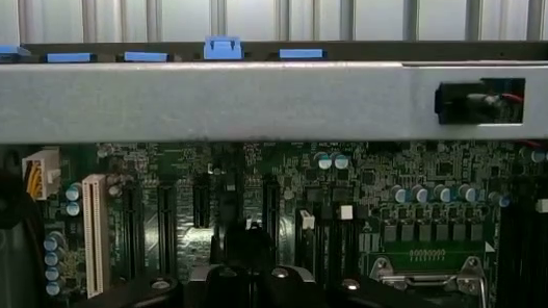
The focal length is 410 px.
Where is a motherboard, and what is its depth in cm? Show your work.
Position in the image: (399, 213)
Edge pixels: (43, 215), (498, 232)
Apparent size = √((498 - 43)² + (232 - 215)²) = 455 px
Actual size ≈ 27.3 cm
Depth = focal length · actual size / apparent size = 410 · 27.3 / 455 = 24.6 cm
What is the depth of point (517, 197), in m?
0.241
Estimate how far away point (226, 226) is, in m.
0.240
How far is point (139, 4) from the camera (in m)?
0.249
